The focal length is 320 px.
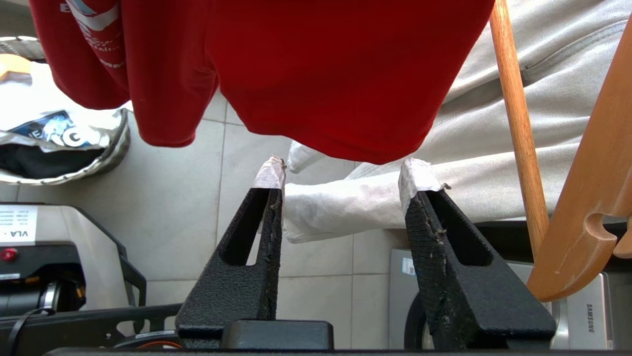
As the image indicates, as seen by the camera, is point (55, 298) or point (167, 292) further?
point (167, 292)

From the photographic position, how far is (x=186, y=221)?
1099 millimetres

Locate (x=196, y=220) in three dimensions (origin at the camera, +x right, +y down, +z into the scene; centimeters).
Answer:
(-42.1, 14.1, 110.9)

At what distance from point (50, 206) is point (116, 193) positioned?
0.814 feet

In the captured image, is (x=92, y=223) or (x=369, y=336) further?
(x=369, y=336)

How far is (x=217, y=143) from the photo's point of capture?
1145mm

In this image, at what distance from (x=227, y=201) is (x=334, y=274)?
492mm

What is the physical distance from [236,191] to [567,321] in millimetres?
1004

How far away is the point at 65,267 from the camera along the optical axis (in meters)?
0.819

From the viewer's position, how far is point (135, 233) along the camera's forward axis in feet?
3.416

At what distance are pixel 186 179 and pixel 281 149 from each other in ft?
1.178

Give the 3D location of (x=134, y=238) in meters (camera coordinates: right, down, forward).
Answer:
(-0.601, 0.191, 1.039)

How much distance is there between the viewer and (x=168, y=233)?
107.8 centimetres

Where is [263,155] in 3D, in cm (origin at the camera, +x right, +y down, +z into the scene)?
(-20.3, -9.0, 120.7)

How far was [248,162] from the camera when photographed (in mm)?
1183

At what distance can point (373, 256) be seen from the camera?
1.303m

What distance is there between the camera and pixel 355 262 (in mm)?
1276

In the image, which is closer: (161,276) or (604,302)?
(604,302)

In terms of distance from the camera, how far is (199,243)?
1109 mm

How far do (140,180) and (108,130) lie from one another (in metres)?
0.342

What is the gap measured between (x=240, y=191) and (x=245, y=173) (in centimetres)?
6.8
